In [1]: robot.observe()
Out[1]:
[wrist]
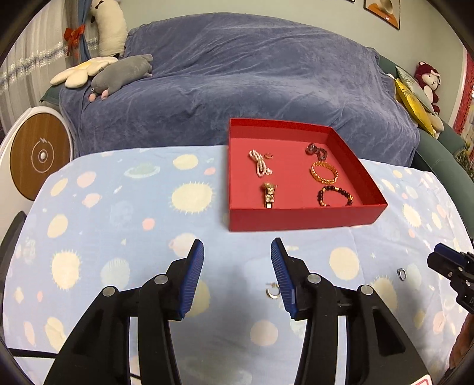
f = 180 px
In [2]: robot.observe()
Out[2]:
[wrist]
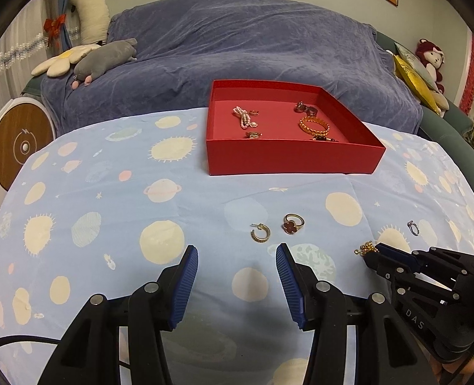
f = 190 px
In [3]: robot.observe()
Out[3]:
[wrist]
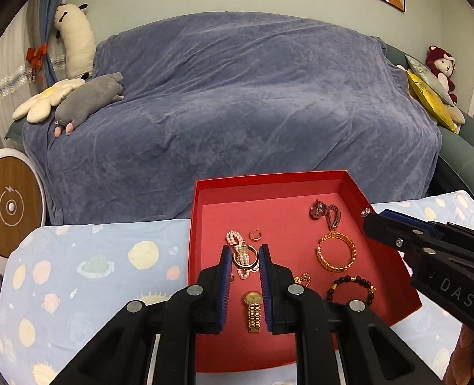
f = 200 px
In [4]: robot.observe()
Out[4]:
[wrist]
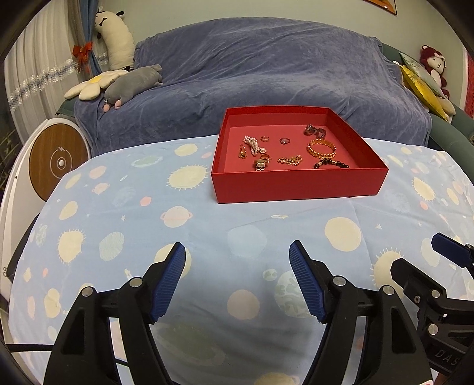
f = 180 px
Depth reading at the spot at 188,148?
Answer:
approximately 0.353 m
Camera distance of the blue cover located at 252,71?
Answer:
approximately 0.906 m
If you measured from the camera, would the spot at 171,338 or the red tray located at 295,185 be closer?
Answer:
the spot at 171,338
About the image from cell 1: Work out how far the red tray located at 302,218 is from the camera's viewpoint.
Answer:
approximately 0.221 m
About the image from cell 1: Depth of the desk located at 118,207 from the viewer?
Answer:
approximately 0.250 m
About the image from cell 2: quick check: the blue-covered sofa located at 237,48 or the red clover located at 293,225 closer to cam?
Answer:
the red clover
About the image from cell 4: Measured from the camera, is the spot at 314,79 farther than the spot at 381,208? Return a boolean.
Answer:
true
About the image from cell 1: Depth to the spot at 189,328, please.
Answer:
approximately 0.152 m
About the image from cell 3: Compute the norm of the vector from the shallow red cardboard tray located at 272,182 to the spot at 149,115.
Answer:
approximately 0.608 m
